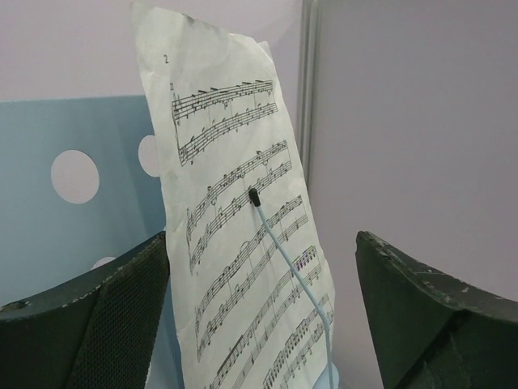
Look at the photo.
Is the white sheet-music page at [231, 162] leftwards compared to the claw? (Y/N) Y
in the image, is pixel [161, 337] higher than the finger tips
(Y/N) N
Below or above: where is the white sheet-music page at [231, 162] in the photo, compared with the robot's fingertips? above
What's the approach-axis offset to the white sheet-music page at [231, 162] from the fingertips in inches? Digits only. 3.2
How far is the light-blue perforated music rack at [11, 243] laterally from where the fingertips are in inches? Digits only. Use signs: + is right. -3.2
